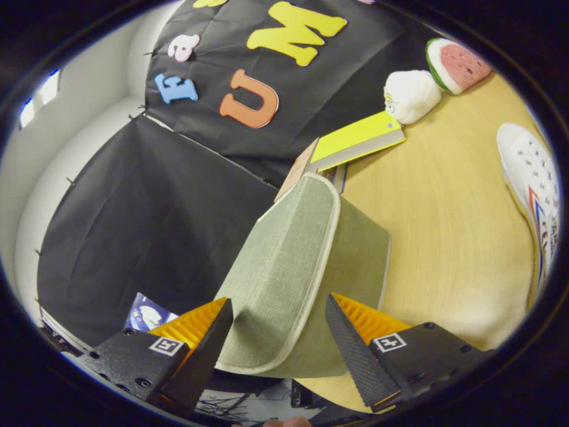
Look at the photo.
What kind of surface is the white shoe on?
The white shoe is on a light, wood-coloured surface.
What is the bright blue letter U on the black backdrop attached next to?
The letter U is orange rather than blue, and it is next to a yellow letter M.
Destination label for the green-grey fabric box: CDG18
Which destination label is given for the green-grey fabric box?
The destination label for the green-grey fabric box is CDG18.
Is it the case that the booth wall at pixel (x=144, y=226) is closer to the camera than the storage box at pixel (x=303, y=279)? Write 1 for yes and 0 for no.
0
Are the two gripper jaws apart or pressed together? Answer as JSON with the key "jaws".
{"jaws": "apart"}
Can you tell how far the spot at pixel (x=137, y=213) is from the camera?
87.4 centimetres from the camera.
